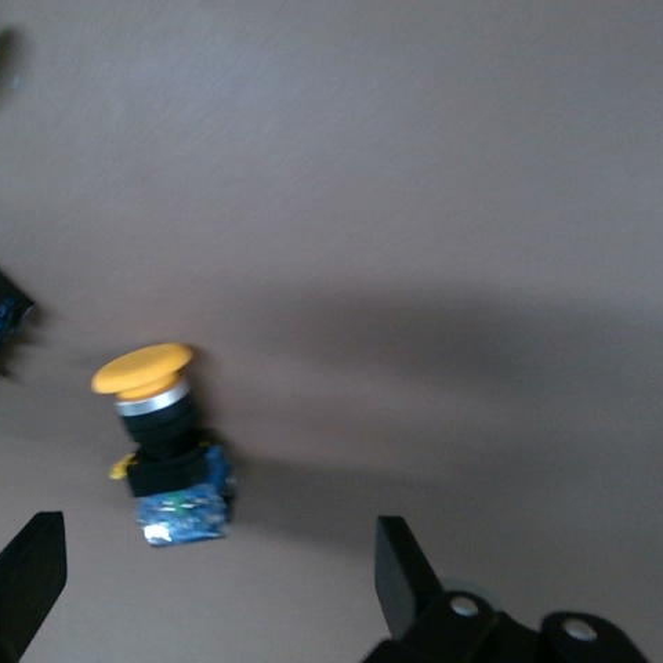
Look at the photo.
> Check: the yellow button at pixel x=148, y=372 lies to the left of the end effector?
yes
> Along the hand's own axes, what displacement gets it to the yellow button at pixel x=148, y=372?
32 millimetres left, then 40 millimetres up, then 47 millimetres forward
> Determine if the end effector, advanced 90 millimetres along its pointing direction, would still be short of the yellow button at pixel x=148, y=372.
no
